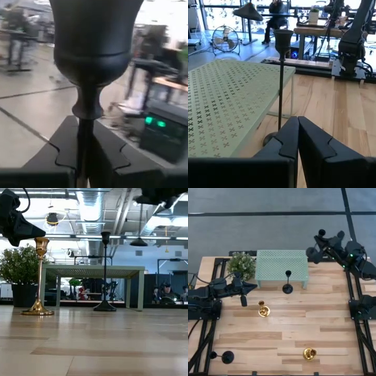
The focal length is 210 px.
Q1. Depth of the surface at x=0, y=94 from the viewer?
A1. Around 3.40 metres.

Q2. Is the surface at x=186, y=67 at a shallower depth than the matte black candle stick holder at pixel x=96, y=28? (yes/no)
A2. No.

Q3. In this picture, how far from the camera is the surface at x=176, y=13?
A3. Around 3.39 metres.

Q4. Work out how far the surface at x=35, y=74 is from the camera's viewpoint.
A4. Around 4.92 metres.

Q5. Quick one: depth of the surface at x=55, y=148?
A5. Around 0.07 metres.

